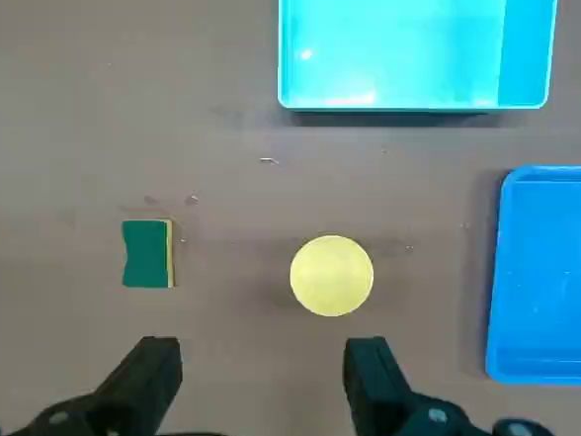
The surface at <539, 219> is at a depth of 566 millimetres.
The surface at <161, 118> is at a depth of 563 millimetres.
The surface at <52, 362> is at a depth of 621 millimetres.
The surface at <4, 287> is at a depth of 606 millimetres.
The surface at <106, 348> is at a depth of 615 millimetres.
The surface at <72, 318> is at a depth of 610 millimetres.
